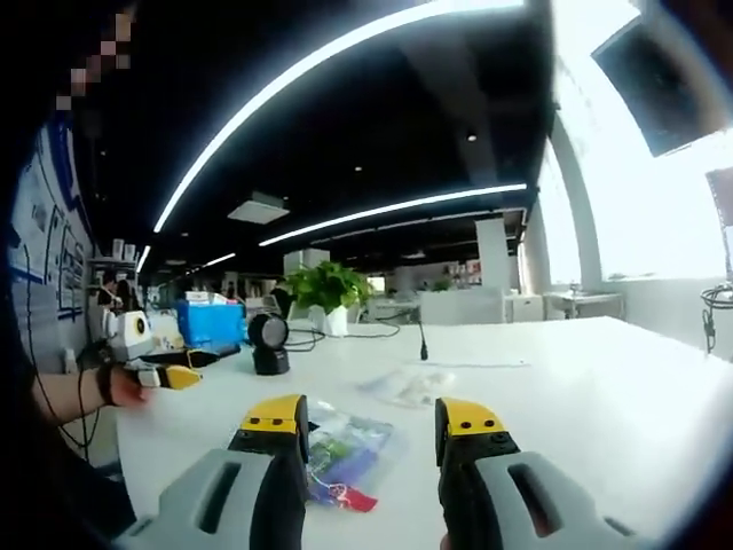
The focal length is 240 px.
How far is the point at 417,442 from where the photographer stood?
0.726ft

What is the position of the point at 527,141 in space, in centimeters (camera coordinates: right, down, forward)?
(187.8, -181.6, 231.4)

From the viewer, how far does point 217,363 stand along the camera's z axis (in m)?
0.490

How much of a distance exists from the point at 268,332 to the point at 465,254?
5.169 metres

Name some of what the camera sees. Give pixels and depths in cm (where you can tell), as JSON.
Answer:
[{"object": "potted plant", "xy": [326, 292], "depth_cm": 93.9}, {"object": "thin stalk", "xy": [420, 340]}, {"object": "white table", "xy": [596, 390]}, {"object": "blue box", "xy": [210, 323], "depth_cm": 61.5}, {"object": "black scanner", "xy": [269, 344], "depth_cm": 45.3}]

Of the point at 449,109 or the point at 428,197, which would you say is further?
the point at 428,197

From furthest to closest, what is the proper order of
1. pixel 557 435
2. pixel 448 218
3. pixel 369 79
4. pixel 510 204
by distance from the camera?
pixel 448 218, pixel 510 204, pixel 369 79, pixel 557 435

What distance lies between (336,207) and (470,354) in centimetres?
413.6

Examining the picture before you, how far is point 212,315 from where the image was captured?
626 mm

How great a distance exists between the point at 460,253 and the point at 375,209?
2216 millimetres

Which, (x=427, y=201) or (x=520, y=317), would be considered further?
(x=427, y=201)

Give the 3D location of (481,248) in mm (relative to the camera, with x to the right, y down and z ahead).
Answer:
(2172, -749, 4920)

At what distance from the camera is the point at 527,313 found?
2.441 m

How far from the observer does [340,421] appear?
0.840 feet

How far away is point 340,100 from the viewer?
1857mm

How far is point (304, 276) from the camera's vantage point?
93.4 centimetres

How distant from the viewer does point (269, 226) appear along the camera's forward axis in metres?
4.643

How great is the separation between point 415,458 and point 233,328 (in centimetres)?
72.3
